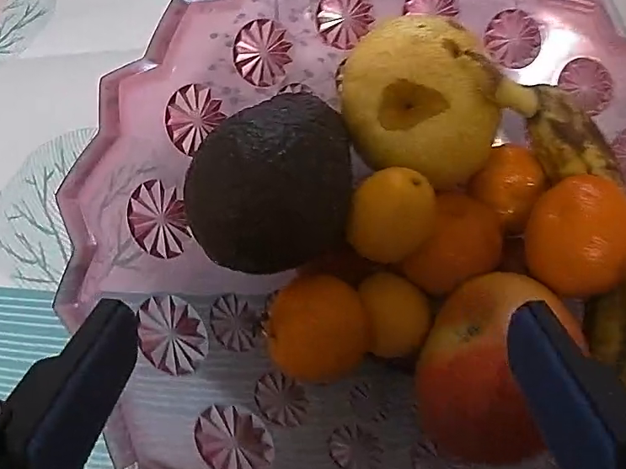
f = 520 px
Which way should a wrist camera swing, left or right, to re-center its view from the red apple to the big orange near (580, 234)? Right
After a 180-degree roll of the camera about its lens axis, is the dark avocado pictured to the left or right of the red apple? Right
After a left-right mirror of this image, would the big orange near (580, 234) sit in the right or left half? Left
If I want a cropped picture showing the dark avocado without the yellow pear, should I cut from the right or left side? Right
